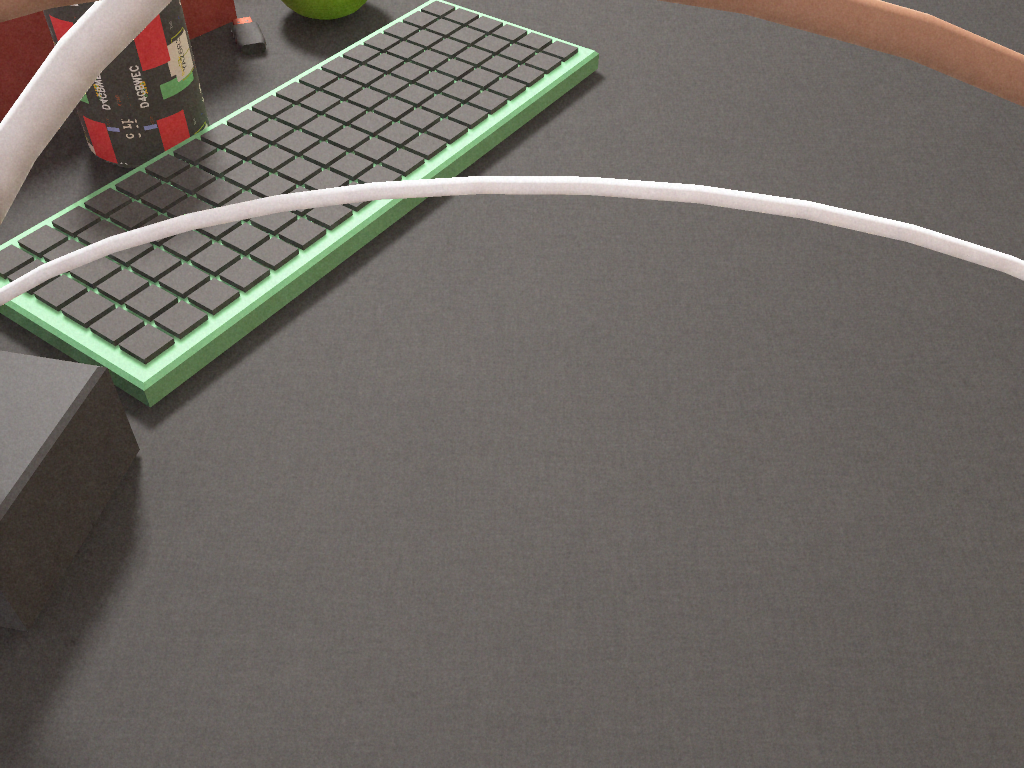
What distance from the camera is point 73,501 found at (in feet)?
1.151

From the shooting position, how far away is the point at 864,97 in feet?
1.965

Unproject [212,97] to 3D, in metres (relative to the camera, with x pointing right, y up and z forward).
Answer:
(-0.180, 0.172, 0.589)

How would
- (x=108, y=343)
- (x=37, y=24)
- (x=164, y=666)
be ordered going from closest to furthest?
(x=164, y=666)
(x=108, y=343)
(x=37, y=24)

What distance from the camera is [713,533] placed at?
37.0 centimetres

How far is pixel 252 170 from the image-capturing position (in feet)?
1.658

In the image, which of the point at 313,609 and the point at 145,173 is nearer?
the point at 313,609

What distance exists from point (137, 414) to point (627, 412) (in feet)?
0.672

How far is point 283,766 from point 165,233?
0.168m

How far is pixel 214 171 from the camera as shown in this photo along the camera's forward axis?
505 mm

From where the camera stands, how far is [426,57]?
0.592m

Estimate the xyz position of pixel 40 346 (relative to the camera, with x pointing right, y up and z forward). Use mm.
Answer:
(-210, 17, 436)

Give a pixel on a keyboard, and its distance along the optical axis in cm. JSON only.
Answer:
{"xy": [280, 143], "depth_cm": 52.3}

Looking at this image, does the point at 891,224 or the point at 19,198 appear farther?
the point at 19,198

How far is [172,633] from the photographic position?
338 millimetres

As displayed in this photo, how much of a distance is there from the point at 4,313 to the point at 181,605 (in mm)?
188

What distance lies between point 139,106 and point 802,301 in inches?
13.73

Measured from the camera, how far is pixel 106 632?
1.107ft
